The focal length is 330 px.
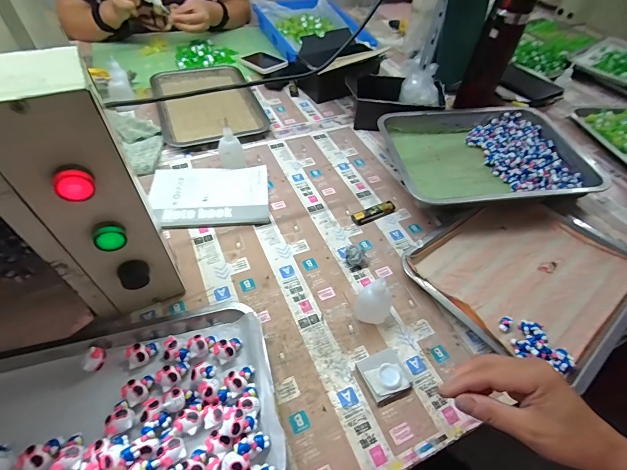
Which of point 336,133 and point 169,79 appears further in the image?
point 169,79

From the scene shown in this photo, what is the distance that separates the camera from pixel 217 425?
12.86 inches

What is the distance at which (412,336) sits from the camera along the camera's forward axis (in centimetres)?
42.8

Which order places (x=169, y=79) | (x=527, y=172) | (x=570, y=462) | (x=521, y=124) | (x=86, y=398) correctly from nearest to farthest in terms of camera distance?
(x=570, y=462), (x=86, y=398), (x=527, y=172), (x=521, y=124), (x=169, y=79)

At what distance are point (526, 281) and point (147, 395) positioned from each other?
1.713 ft

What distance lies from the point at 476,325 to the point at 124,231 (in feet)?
1.383

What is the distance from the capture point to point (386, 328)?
43.8 centimetres

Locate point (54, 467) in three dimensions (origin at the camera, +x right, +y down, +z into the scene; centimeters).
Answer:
(-23.6, 21.3, 30.1)

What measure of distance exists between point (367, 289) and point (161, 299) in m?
0.269

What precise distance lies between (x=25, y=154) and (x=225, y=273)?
265 millimetres

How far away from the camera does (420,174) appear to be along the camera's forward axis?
0.597 metres

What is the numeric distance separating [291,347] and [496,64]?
0.624m

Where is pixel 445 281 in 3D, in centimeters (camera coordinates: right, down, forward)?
(19.3, 6.9, 48.1)

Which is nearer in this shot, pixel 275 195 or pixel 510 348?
pixel 510 348

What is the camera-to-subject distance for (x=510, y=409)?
0.272 meters

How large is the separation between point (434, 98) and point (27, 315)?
0.729 m

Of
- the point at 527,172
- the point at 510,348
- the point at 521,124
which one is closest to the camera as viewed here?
the point at 510,348

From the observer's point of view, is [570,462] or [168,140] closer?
[570,462]

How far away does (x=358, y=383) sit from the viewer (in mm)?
384

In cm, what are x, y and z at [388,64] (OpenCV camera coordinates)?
(19.2, -43.5, 86.6)

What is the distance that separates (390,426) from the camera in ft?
1.167

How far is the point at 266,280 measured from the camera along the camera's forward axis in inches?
18.59

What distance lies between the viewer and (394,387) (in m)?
0.373
